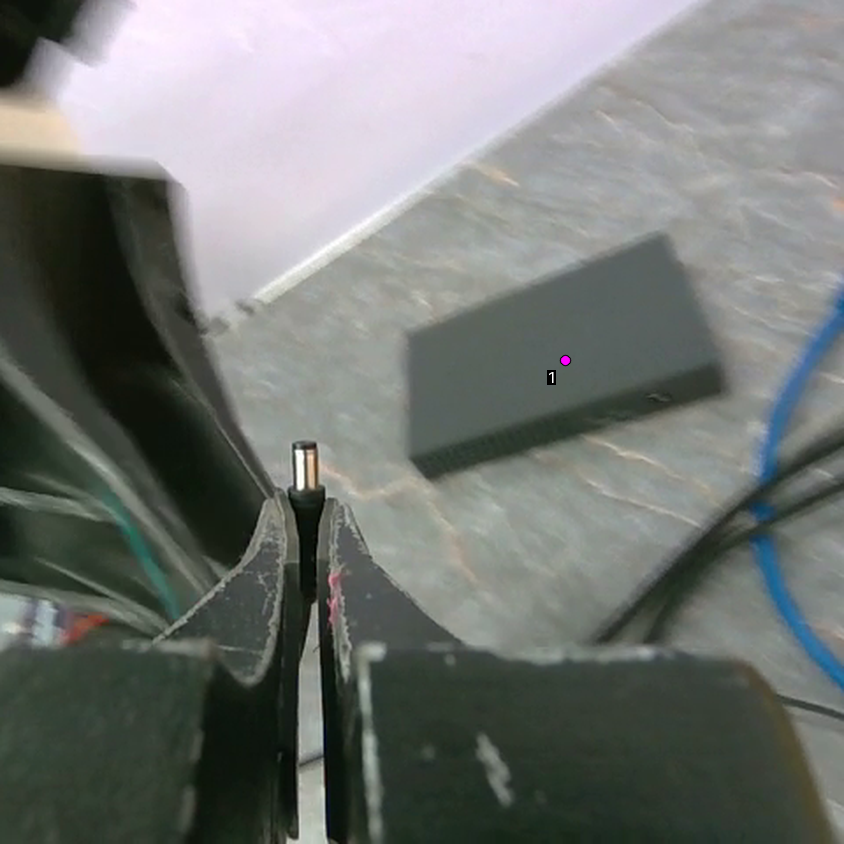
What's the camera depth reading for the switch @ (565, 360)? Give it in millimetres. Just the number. 355
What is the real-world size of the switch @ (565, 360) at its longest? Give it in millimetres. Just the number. 159
